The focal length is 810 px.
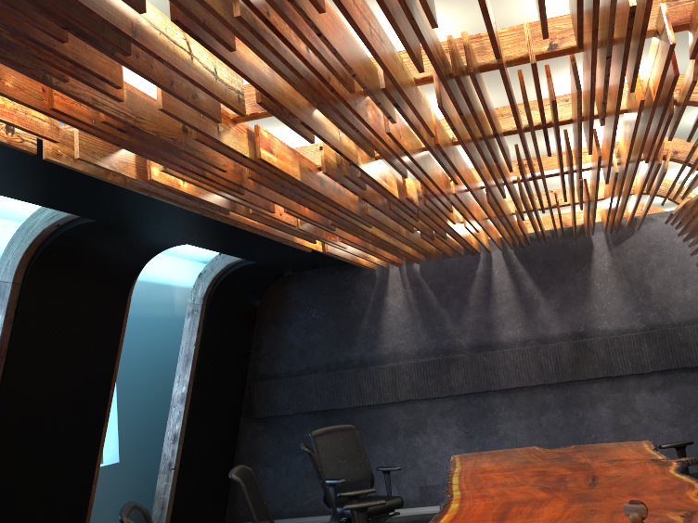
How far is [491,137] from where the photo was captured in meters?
5.18

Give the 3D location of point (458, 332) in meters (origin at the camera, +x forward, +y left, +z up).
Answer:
(10.28, -1.36, -0.86)

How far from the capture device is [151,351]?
10.6 metres

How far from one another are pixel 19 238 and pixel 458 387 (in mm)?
5738

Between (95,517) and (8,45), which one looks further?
(95,517)

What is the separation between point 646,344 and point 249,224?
17.6 ft

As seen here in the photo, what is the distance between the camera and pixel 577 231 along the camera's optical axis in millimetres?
10008

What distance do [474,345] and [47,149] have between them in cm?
697

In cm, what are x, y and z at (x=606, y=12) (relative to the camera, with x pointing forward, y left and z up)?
(325, -107, 102)

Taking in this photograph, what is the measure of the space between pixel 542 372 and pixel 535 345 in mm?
318

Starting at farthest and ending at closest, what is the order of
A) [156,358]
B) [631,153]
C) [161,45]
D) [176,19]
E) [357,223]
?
[156,358] > [357,223] > [631,153] > [161,45] > [176,19]

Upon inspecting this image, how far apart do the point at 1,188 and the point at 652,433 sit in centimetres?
759

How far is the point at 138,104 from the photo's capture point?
3.86 m

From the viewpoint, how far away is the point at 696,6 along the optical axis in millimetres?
3581

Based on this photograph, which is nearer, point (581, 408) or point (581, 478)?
point (581, 478)

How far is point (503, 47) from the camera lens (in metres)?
4.04

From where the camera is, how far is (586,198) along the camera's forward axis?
7668 millimetres

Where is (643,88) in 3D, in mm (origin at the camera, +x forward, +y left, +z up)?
(4733, -1748, 1020)

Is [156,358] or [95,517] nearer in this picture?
[95,517]

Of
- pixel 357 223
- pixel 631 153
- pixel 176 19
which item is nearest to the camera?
pixel 176 19

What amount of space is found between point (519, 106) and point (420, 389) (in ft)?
18.4

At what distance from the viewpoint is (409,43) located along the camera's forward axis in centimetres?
326

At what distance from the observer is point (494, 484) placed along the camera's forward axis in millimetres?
5962
